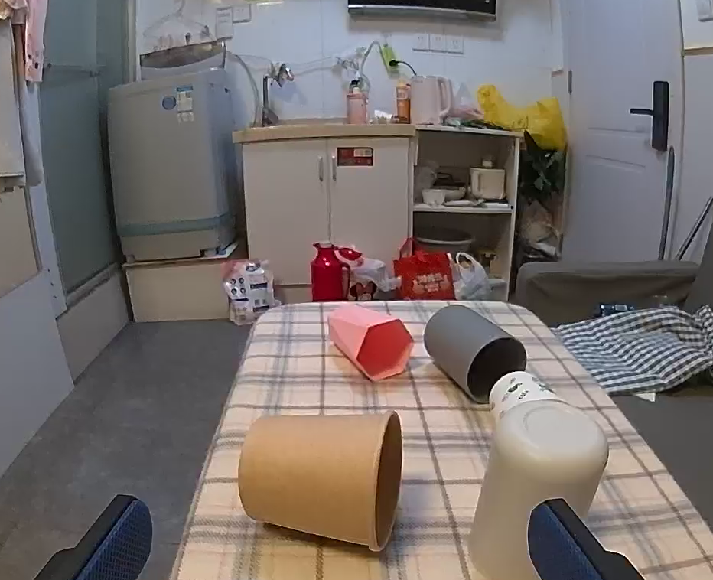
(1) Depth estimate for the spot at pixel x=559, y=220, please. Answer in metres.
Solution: Approx. 2.27 m.
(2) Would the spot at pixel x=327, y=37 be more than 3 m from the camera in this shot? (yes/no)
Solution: No.
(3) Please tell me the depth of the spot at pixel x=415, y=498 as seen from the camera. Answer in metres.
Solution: Approx. 0.32 m.
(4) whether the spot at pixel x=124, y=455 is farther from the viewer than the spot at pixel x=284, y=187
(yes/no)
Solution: No.
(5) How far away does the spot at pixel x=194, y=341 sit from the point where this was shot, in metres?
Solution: Approx. 1.80 m.
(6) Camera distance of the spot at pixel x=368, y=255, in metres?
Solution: Approx. 2.07 m.
